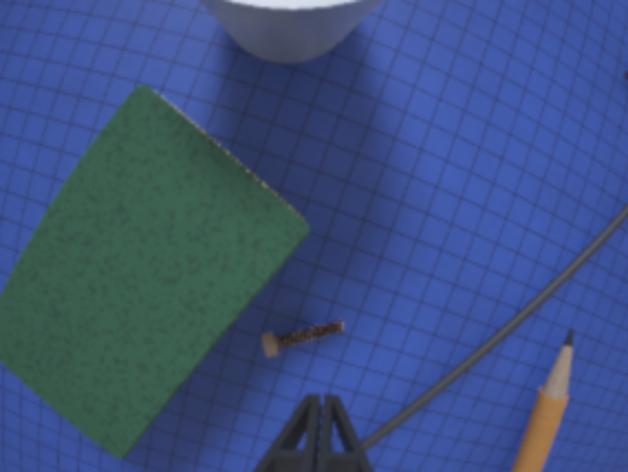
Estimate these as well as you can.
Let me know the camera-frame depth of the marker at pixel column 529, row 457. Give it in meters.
Estimated at 0.172 meters.

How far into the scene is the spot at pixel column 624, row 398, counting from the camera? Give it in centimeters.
Somewhere near 18.9 centimeters.

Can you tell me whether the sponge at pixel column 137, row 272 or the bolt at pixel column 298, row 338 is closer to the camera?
The sponge is closest.

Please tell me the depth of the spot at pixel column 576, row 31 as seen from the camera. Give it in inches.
Maybe 6.5 inches.

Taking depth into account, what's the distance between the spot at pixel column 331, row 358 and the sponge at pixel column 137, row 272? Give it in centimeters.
It comes to 8.8 centimeters.

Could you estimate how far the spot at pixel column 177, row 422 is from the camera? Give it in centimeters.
Estimated at 17.1 centimeters.

